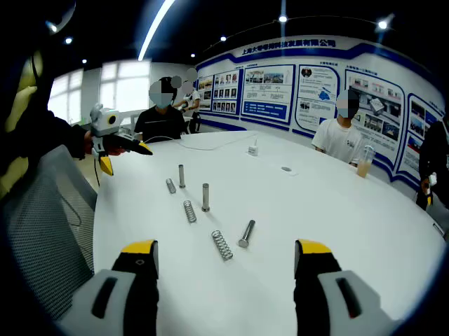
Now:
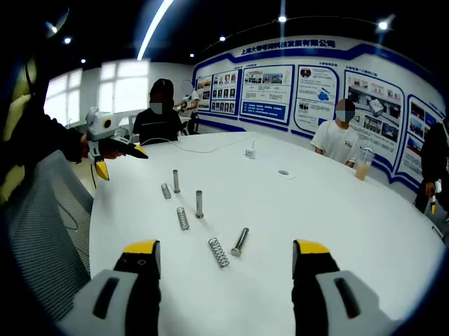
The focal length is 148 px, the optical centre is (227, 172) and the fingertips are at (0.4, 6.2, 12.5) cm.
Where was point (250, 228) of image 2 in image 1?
[256, 221]
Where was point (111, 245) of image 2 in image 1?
[114, 241]
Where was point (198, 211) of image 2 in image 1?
[205, 204]
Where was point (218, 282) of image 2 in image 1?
[220, 277]
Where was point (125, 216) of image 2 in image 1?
[129, 211]
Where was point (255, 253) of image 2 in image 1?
[259, 246]
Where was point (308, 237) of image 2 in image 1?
[309, 237]
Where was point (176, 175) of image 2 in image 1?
[181, 170]
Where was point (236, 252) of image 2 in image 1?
[243, 243]
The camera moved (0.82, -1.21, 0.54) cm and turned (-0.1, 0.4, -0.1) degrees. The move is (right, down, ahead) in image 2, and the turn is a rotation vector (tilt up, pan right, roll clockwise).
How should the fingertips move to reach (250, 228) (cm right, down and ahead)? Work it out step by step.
Same point in image 1: (256, 221)
Lens distortion: small
Without the rotation = (256, 221) rotated by (0.1, -0.4, 0.1) degrees = (255, 221)
Parallax in y = 221 − 228 = -7 px, too small to triangulate
Depth ≈ 26.2 cm
Right of the camera ≈ 4.4 cm
Down from the camera ≈ 10.5 cm
From the fingertips = (right, down, depth) − fingertips = (4.4, 10.5, 26.2) − (0.4, 6.2, 12.5) = (4.0, 4.3, 13.7) cm
Is that point where the fingertips would close? no
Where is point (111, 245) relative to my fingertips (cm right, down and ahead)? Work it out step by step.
Same point in image 1: (114, 241)
Lens distortion: too large to triangulate
Depth ≈ 17.4 cm
Right of the camera ≈ -20.0 cm
Down from the camera ≈ 12.6 cm
From the fingertips = (right, down, depth) − fingertips = (-20.0, 12.6, 17.4) − (0.4, 6.2, 12.5) = (-20.4, 6.4, 4.9) cm
Is that point where the fingertips would close? no
